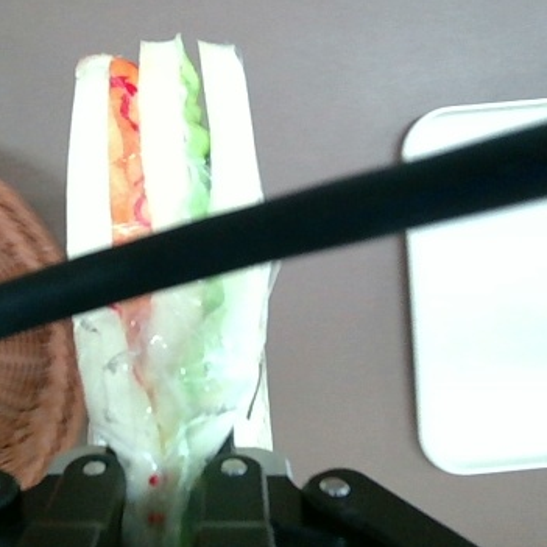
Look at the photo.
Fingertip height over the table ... 0.274 m
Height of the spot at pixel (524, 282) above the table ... 0.000 m
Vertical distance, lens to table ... 0.432 m
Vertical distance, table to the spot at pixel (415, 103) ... 0.000 m
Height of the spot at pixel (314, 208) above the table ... 0.360 m
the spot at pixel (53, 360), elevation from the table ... 0.021 m
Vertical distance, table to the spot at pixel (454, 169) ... 0.362 m
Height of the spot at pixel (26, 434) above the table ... 0.023 m
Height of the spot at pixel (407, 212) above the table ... 0.361 m
